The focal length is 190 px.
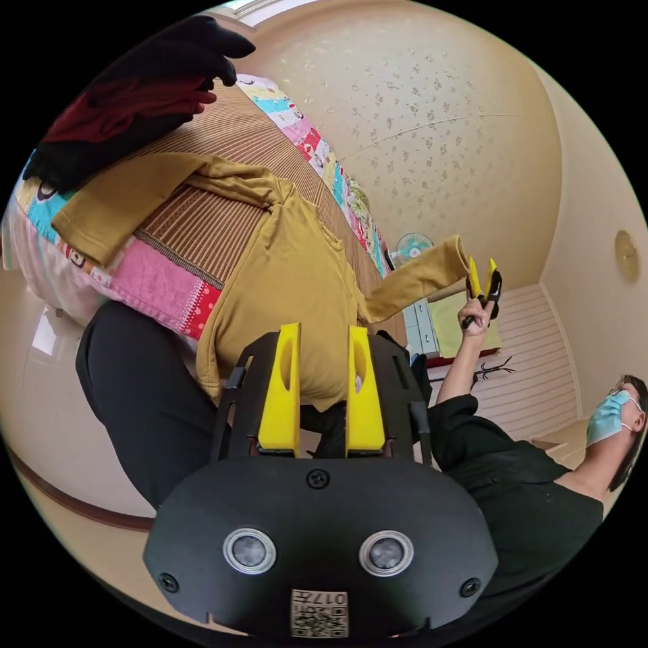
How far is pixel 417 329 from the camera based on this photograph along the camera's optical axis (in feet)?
8.23

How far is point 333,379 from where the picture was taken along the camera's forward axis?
51.1 centimetres

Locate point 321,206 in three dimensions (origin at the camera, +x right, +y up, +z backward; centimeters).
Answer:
(-2.2, 52.0, -70.4)

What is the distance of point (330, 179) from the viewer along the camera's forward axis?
933mm

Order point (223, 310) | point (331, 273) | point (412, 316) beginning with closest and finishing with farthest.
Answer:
point (223, 310), point (331, 273), point (412, 316)

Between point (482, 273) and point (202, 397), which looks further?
point (482, 273)

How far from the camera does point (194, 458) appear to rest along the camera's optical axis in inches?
6.03

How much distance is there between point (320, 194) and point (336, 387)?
80.8 centimetres

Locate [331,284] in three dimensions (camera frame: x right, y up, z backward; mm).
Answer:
(13, 142, -578)

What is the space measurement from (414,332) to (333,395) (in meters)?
2.30

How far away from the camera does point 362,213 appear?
1283mm

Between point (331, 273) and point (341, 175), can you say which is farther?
point (341, 175)

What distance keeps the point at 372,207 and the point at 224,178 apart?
1733 millimetres

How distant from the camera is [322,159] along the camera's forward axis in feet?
3.06

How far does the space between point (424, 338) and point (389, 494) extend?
2.71 meters

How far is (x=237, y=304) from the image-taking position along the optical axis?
0.28 m

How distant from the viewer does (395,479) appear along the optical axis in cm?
4.5

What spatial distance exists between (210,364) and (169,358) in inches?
2.53

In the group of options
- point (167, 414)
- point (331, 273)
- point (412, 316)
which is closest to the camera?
point (167, 414)

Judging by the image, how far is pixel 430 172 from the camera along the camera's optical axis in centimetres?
119.8

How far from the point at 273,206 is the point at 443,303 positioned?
2.94m

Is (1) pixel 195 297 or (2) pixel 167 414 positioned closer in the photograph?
(2) pixel 167 414

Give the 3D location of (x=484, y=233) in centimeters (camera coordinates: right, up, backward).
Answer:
(186.3, 114.3, -161.3)
